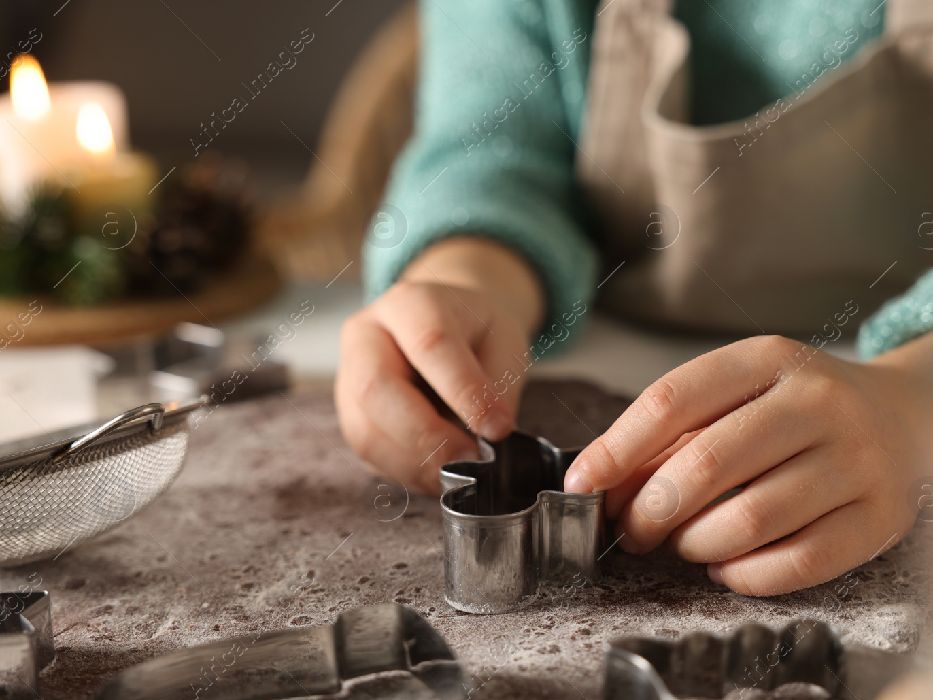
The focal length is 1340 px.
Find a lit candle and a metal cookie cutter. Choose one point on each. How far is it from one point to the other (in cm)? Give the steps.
Lit candle: at (108, 181), depth ≈ 62.5 cm
Metal cookie cutter: at (515, 526), depth ≈ 34.0 cm
Gap across the image ≈ 22.9 cm
Depth gap = 62.5 - 34.0 = 28.5 cm
Straight-line distance = √(gap across the image² + depth gap²) = √(22.9² + 28.5²) = 36.6 cm
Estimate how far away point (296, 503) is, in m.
0.421
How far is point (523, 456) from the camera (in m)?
0.388
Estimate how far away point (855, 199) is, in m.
0.513
